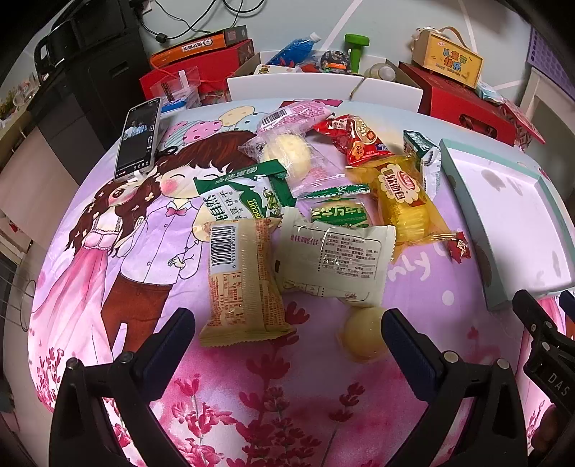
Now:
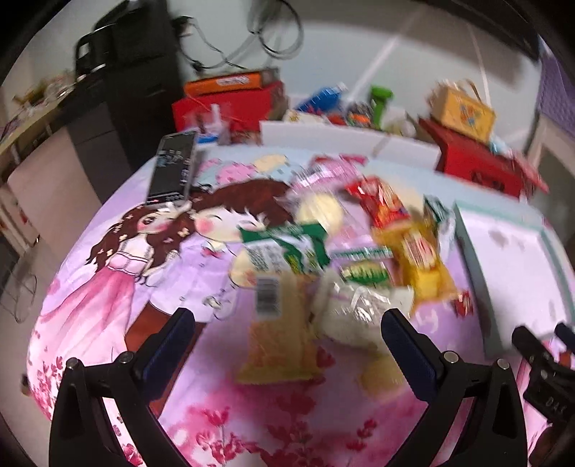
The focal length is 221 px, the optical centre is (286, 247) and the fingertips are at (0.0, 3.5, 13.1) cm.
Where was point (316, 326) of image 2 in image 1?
[283, 276]
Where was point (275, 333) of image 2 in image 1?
[233, 287]
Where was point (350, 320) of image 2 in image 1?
[320, 267]
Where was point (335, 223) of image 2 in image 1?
[300, 162]
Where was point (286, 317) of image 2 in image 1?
[244, 268]
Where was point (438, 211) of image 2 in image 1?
[420, 143]
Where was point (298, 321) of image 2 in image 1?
[258, 272]
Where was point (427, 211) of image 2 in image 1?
[408, 145]
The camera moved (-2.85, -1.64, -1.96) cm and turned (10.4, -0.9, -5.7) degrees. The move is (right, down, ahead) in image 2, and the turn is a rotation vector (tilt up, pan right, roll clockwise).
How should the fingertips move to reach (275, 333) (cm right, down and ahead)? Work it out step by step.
Same point in image 1: (233, 287)
Lens distortion: small
Without the rotation = (233, 287) rotated by (-10.4, 0.9, 5.7) degrees = (228, 324)
Shift in x = 228 - 275 = -47 px
Pixels from centre = 228 - 286 = -58 px
Depth = (focal length · move right - pixels from centre · move ahead) / shift = (221 · (-2.85) - (-58) · (-1.96)) / (-47) = (-629.85 - 113.68) / (-47) = -743.53 / (-47) = 15.8 cm
Right of the camera ≈ -0.8 cm
Down from the camera ≈ 6.5 cm
From the fingertips = (right, down, depth) - fingertips = (-0.8, 6.5, 15.8) - (0.0, 3.5, 13.1) = (-0.8, 3.0, 2.7) cm
Is that point where the fingertips would close? no
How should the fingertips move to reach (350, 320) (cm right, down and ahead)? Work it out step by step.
Same point in image 1: (320, 267)
Lens distortion: too large to triangulate
Depth by eye ≈ 16.5 cm
Right of the camera ≈ 5.1 cm
Down from the camera ≈ 5.9 cm
From the fingertips = (right, down, depth) - fingertips = (5.1, 5.9, 16.5) - (0.0, 3.5, 13.1) = (5.1, 2.4, 3.4) cm
Is that point where the fingertips would close? no
